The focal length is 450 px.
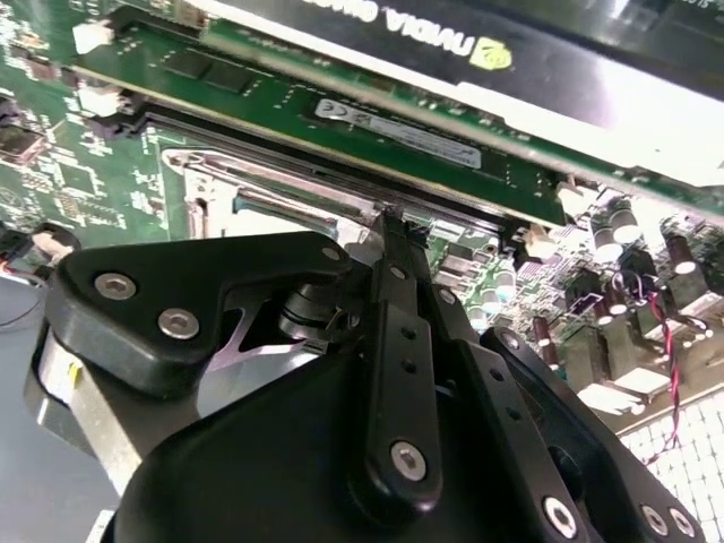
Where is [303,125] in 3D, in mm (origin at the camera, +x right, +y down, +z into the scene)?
(-15, -38, 117)

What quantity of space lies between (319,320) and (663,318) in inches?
4.67

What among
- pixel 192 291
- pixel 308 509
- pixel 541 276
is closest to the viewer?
pixel 308 509

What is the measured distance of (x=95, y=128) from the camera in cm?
14.3

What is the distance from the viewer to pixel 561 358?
20.9 cm

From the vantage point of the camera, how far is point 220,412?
66 mm

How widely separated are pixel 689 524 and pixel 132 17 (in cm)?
17.6

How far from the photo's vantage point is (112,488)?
20.4 centimetres

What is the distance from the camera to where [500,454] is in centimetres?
7.2

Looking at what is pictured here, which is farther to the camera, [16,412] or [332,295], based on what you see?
[16,412]

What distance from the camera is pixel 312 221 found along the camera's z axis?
174 mm

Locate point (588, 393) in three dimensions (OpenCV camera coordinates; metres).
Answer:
(0.095, 0.051, 0.185)

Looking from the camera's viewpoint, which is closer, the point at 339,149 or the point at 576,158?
the point at 576,158

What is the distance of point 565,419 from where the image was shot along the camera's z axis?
9.8cm

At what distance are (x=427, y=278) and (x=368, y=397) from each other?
0.209 feet

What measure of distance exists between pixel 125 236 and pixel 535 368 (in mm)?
192

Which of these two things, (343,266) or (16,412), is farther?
(16,412)

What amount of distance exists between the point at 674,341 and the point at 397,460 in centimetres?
16.0

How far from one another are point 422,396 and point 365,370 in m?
0.011

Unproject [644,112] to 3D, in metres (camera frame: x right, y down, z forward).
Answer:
(0.036, -0.020, 0.057)

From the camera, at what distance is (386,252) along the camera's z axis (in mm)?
131

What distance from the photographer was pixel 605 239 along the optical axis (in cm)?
15.3

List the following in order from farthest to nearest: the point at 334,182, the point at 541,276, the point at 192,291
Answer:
the point at 541,276 → the point at 334,182 → the point at 192,291
